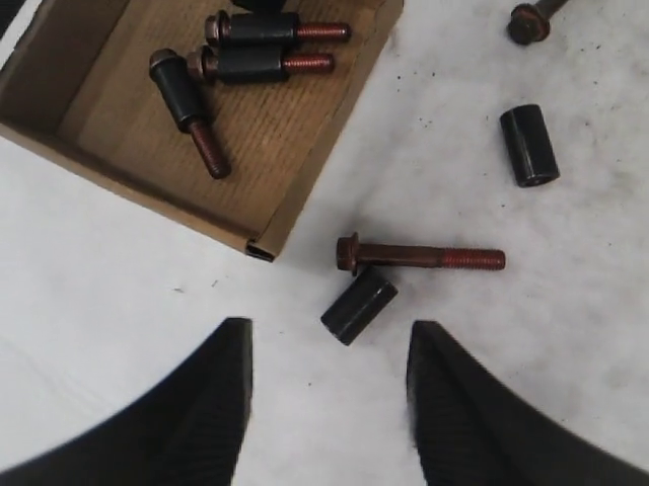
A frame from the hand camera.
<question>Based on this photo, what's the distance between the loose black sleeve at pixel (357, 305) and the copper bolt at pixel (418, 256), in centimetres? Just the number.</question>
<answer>3.5</answer>
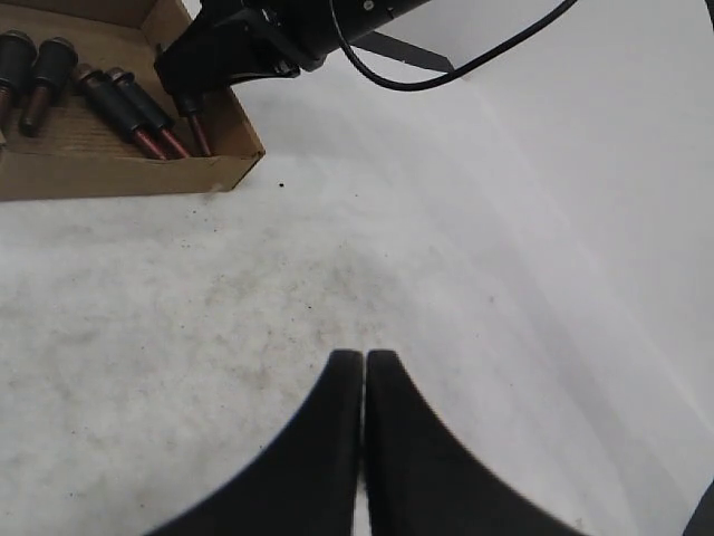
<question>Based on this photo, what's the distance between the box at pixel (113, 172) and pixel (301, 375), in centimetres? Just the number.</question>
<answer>15.2</answer>
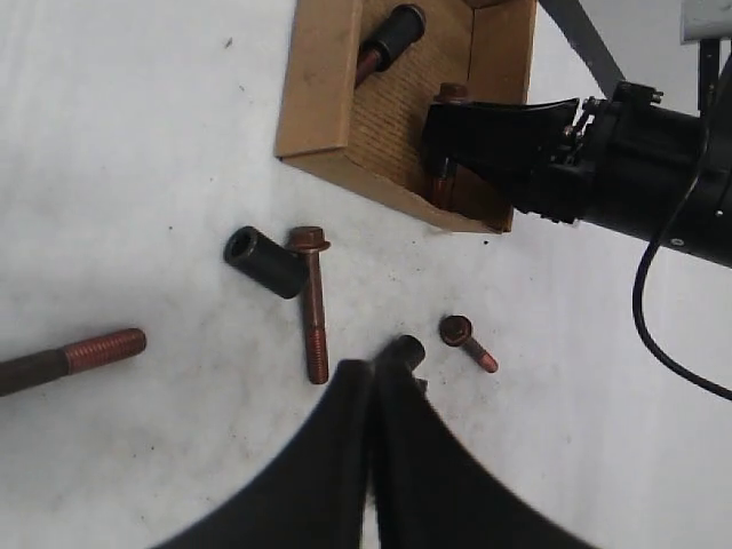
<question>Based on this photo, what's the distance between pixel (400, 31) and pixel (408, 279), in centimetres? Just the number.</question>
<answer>13.5</answer>
